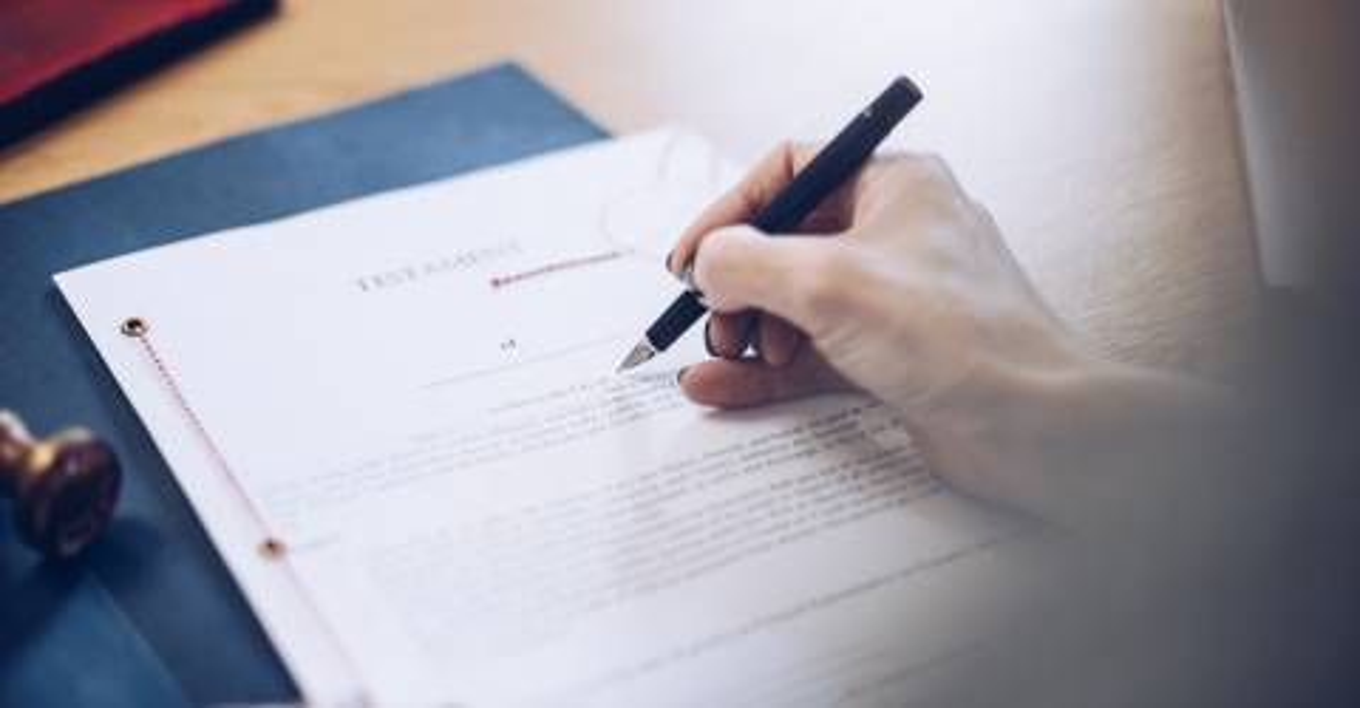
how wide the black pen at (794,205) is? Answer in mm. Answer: Approx. 11 millimetres.
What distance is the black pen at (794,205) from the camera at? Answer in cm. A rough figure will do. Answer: Approx. 73 centimetres.
